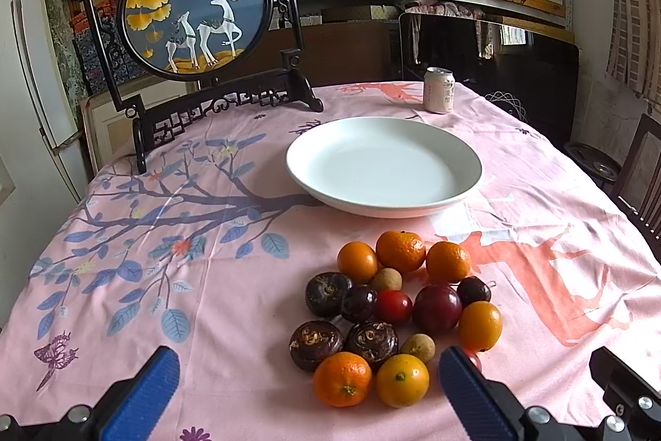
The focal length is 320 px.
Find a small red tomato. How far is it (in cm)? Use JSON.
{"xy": [394, 305], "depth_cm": 23.4}
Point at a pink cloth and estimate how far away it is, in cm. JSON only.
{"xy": [230, 291], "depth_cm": 29.0}
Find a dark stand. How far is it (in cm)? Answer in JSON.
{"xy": [197, 14], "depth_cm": 44.2}
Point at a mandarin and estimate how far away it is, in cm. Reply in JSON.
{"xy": [342, 379], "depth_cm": 18.9}
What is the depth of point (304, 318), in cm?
26.1
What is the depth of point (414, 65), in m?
1.071
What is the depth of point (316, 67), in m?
1.144
